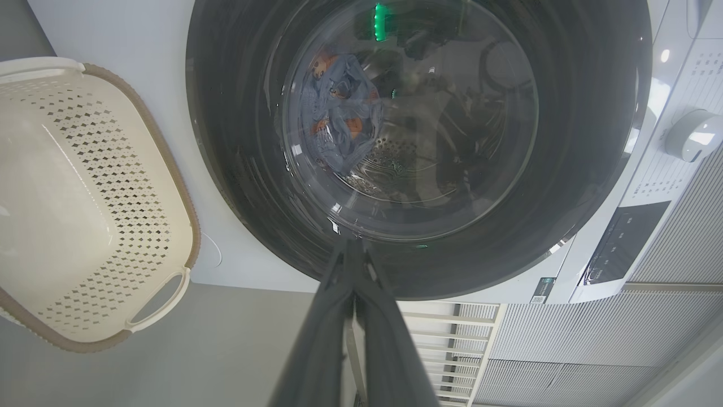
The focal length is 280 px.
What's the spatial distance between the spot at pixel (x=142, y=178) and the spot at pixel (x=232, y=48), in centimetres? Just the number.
25.1

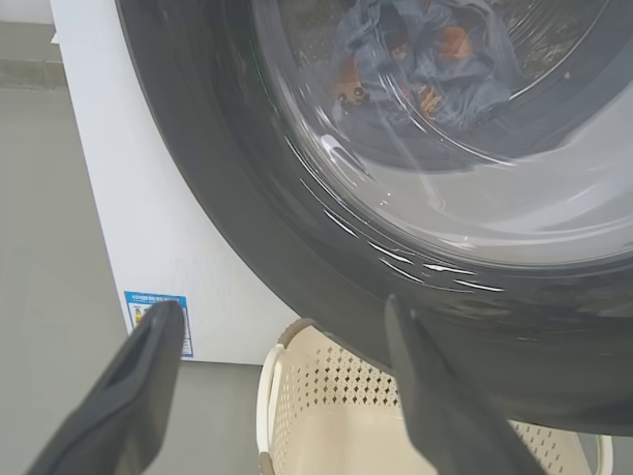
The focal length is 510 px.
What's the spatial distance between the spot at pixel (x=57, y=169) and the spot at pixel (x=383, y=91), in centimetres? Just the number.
68.7

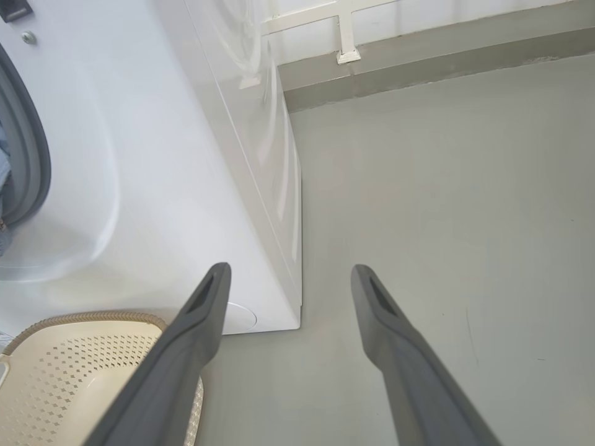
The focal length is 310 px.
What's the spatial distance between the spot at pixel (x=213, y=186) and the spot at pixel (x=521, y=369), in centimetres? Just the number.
38.6

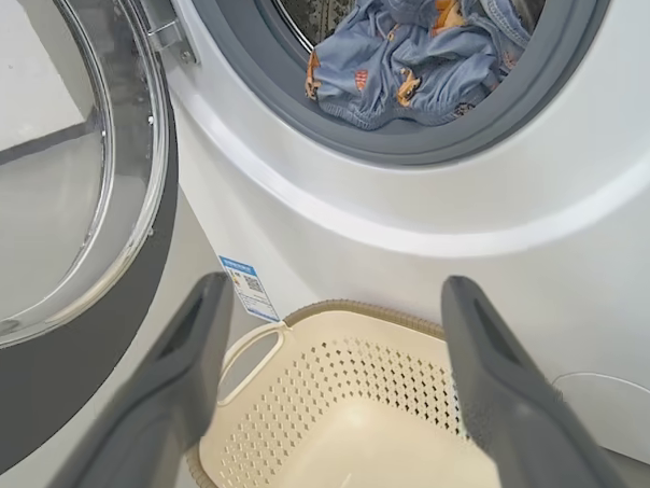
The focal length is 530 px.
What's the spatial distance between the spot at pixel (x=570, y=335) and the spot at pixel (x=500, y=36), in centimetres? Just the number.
22.4

